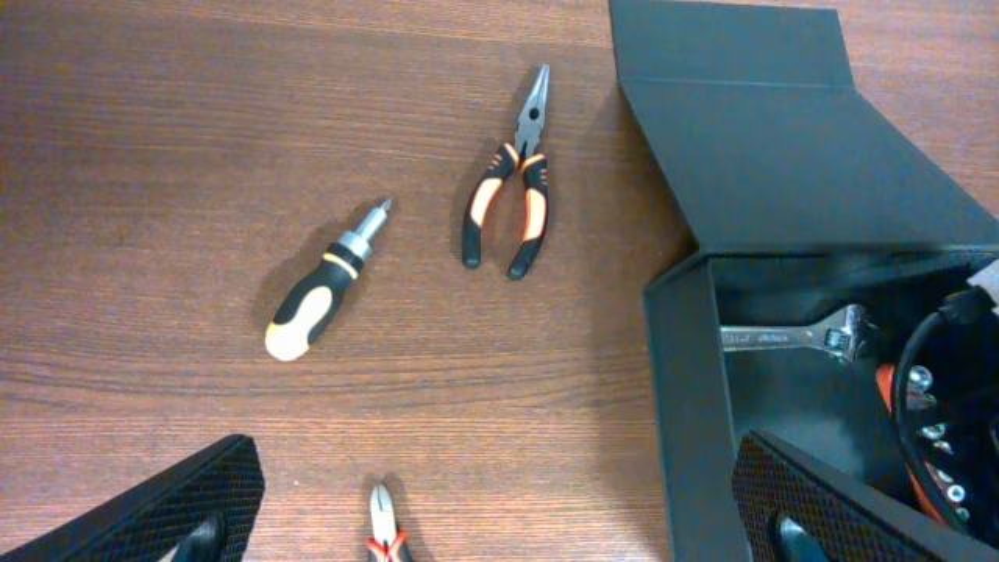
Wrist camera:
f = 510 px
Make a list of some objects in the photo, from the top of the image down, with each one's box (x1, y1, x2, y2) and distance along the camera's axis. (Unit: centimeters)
black toolbox: [610, 0, 999, 560], 30.6 cm
needle nose pliers: [462, 64, 549, 281], 35.2 cm
black and white screwdriver: [265, 200, 392, 361], 29.1 cm
silver wrench: [721, 304, 869, 364], 34.6 cm

